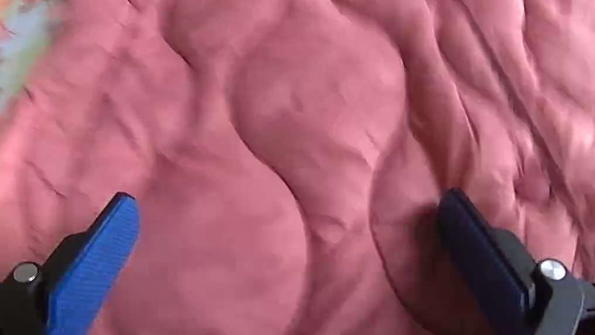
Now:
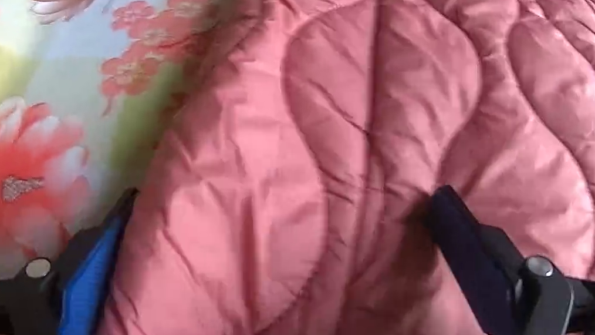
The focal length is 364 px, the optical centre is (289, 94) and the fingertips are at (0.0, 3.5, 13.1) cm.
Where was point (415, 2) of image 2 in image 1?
[142, 51]
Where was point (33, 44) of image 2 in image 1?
out of view
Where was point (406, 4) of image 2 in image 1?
[133, 62]
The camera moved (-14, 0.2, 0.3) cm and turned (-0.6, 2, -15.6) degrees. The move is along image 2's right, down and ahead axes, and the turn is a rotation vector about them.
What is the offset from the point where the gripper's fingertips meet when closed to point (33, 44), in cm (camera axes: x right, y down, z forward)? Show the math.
Same point in image 1: out of view, so can't triangulate
Depth ≈ 16.2 cm
Right of the camera ≈ -14.0 cm
Down from the camera ≈ -2.7 cm
From the fingertips = (right, down, depth) - fingertips = (-14.0, -2.7, 16.2) - (0.0, 3.5, 13.1) = (-14.0, -6.2, 3.1) cm
If I closed now, would that point be between the fingertips? no
